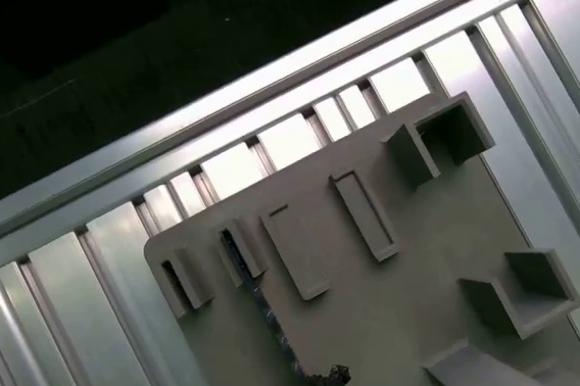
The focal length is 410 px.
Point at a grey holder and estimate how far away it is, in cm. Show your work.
Location: (534, 294)
Endpoints: (480, 316), (563, 268)
Apparent size = √((563 − 480)² + (316 − 268)²) = 96 px
Physical size ≈ 5.2 cm
Depth = focal length × physical size ÷ apparent size = 410 × 5.2 ÷ 96 = 22.2 cm
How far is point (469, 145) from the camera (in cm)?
22.4
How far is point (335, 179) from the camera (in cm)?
23.3
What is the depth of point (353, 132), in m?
0.247
